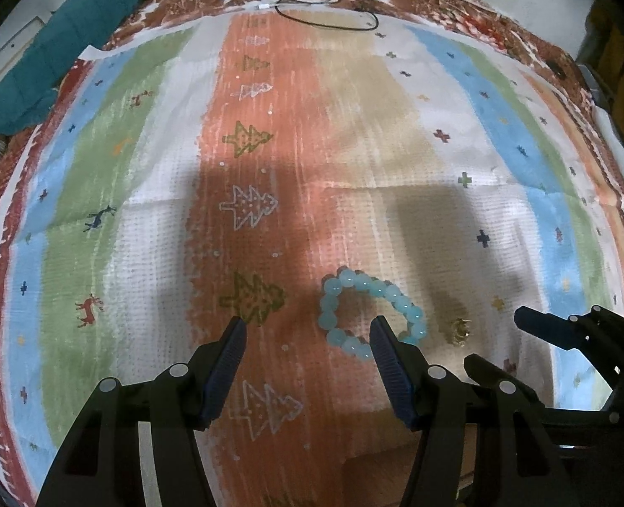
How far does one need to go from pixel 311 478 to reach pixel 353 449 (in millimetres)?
34

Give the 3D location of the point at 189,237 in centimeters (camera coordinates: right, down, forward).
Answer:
(-8.4, -1.1, 16.3)

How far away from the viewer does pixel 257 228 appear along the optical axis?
0.17 m

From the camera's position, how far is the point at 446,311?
0.16m

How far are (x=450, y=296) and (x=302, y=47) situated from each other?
0.33m

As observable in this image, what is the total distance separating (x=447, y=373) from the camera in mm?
73

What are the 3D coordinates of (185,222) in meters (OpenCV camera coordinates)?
(-0.089, -0.022, 0.166)

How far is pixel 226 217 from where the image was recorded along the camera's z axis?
0.17 meters

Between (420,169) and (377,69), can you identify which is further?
(377,69)

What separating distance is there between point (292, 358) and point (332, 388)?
3.1cm

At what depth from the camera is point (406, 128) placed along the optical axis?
0.22 meters

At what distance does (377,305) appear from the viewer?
15.9cm

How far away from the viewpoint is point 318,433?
0.421 feet

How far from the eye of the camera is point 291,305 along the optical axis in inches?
6.11

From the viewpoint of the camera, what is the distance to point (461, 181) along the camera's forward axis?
0.20 meters

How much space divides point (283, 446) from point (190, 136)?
0.24 meters

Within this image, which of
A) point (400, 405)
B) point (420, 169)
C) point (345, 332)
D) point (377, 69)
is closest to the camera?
point (400, 405)

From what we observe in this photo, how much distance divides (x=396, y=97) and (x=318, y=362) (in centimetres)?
26.4

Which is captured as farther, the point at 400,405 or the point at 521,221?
the point at 521,221

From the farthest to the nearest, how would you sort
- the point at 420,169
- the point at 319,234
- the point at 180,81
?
1. the point at 180,81
2. the point at 420,169
3. the point at 319,234

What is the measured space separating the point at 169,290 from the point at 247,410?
0.09 meters

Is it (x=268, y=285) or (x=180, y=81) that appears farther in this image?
(x=180, y=81)

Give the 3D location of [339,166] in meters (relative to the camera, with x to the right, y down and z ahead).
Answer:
(0.021, -0.068, 0.194)
